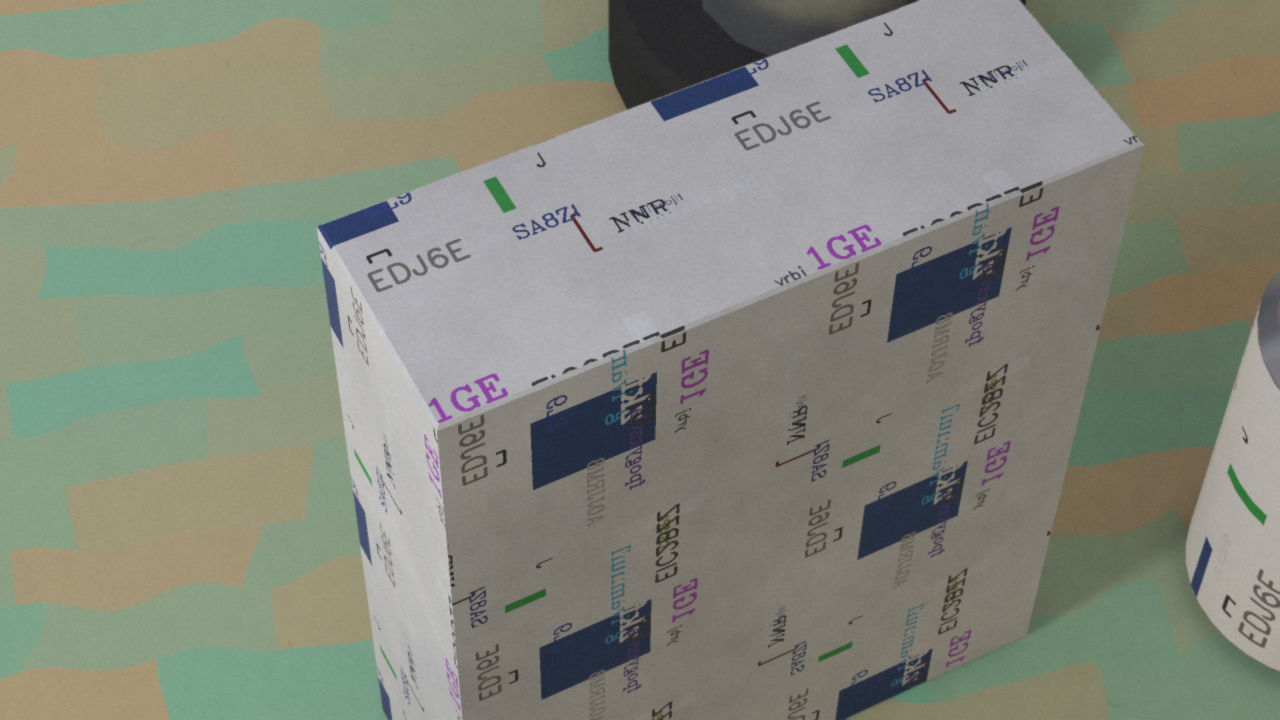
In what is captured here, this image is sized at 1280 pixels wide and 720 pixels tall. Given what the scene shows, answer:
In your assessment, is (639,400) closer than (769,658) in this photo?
Yes

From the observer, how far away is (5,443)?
0.746 m

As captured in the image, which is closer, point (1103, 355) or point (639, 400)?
point (639, 400)

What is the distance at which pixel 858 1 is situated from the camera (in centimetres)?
77.3

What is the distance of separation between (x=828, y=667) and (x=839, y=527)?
65 mm

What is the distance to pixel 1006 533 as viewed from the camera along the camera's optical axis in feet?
2.156

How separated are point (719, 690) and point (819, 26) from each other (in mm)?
230

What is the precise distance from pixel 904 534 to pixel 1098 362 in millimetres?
160

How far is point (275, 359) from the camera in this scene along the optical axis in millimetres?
766

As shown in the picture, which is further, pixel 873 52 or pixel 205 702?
pixel 205 702

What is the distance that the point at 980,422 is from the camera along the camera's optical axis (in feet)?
1.994

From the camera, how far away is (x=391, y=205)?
53.9cm

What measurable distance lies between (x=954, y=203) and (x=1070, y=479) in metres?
0.219

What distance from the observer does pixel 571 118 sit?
82.6 centimetres

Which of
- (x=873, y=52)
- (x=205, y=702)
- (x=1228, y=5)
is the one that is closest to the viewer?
(x=873, y=52)

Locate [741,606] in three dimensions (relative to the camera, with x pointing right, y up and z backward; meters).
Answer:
(0.024, -0.059, -0.618)

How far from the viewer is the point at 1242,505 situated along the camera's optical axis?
668 mm

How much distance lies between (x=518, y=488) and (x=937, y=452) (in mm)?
121

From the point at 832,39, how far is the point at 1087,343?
9.7 cm

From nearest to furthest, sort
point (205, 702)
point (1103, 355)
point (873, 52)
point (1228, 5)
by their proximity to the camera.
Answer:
point (873, 52) → point (205, 702) → point (1103, 355) → point (1228, 5)

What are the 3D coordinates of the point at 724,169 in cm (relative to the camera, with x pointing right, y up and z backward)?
(1.8, 4.0, -54.6)

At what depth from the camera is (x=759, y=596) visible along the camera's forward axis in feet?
2.029

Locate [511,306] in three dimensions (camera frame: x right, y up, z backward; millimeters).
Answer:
(-26, 11, -523)
